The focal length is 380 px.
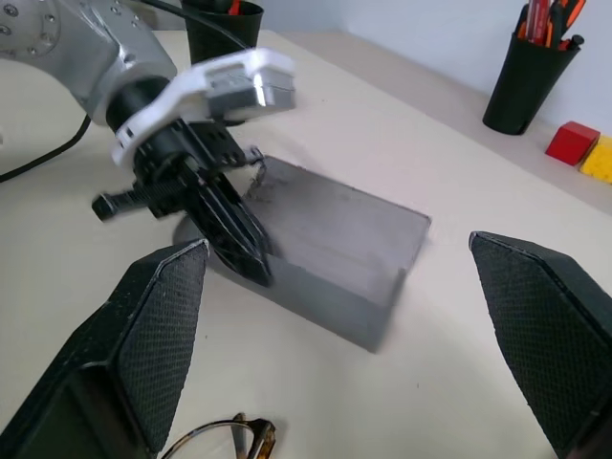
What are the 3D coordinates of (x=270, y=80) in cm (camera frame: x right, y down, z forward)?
(-1.5, -7.2, 18.4)

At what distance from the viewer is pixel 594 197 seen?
0.421 metres

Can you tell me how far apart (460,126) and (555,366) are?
518 mm

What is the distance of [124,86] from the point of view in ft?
0.750

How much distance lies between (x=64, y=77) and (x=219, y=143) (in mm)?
102

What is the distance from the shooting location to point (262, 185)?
12.29 inches

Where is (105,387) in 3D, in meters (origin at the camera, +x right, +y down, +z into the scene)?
(-0.030, 0.025, 0.058)

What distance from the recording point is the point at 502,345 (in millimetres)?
85

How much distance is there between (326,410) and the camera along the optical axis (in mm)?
202

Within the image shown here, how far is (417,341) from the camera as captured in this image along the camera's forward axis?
0.240 meters

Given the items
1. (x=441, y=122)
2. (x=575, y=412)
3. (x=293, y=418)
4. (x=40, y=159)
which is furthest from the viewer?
(x=441, y=122)

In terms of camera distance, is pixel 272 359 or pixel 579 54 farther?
pixel 579 54

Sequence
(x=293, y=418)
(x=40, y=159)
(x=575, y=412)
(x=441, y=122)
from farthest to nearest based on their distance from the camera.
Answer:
(x=441, y=122)
(x=40, y=159)
(x=293, y=418)
(x=575, y=412)

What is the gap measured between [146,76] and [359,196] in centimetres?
18.7

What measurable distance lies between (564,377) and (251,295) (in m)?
0.197

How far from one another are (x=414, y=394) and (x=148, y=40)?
269mm

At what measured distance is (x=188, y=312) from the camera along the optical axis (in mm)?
87

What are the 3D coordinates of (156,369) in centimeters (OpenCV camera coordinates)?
(-2.6, 2.6, 6.8)

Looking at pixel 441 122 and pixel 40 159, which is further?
pixel 441 122

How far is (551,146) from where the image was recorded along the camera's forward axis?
19.21 inches

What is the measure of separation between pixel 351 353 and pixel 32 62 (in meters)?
0.257

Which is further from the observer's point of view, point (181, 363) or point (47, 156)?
point (47, 156)

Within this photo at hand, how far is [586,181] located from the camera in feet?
1.473
